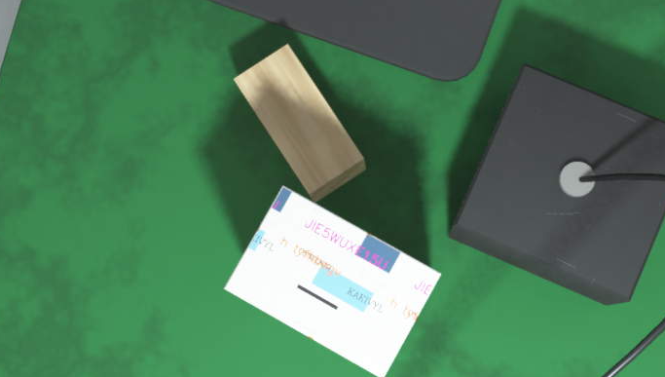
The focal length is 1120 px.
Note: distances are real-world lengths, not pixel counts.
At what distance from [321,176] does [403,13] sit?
139mm

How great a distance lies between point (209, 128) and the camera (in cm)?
80.2

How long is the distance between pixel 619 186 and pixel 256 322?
10.43 inches

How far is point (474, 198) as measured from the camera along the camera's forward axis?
2.292 feet

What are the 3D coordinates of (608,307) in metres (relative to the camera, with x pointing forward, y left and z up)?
(0.768, -0.190, -0.082)

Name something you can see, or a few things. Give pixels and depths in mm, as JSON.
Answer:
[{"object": "box", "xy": [332, 282], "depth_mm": 608}, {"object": "block", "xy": [301, 123], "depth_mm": 749}]

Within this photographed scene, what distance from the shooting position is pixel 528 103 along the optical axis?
70.4 cm

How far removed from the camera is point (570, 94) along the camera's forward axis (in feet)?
2.308

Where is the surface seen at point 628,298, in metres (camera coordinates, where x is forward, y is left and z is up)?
(0.685, -0.182, -0.068)

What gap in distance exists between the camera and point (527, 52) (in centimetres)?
79.5

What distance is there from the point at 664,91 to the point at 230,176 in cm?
31.2

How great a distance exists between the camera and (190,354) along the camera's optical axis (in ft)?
2.563

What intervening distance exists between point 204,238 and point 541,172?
244 millimetres

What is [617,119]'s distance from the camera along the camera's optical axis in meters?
0.700

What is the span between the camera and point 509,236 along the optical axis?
694mm
